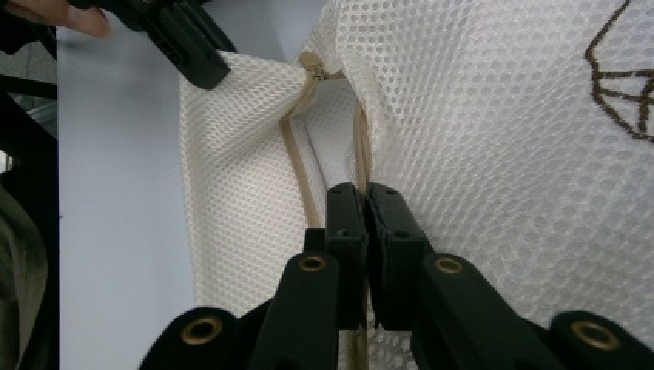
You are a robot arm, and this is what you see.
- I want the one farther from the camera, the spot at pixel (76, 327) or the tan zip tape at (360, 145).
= spot at pixel (76, 327)
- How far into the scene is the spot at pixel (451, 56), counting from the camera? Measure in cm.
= 15.8
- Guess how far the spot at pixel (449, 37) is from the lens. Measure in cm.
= 15.6
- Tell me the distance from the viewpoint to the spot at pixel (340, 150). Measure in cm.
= 20.5
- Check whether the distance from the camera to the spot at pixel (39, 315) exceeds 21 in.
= No.
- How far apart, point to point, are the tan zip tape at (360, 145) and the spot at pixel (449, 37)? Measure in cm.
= 6.6
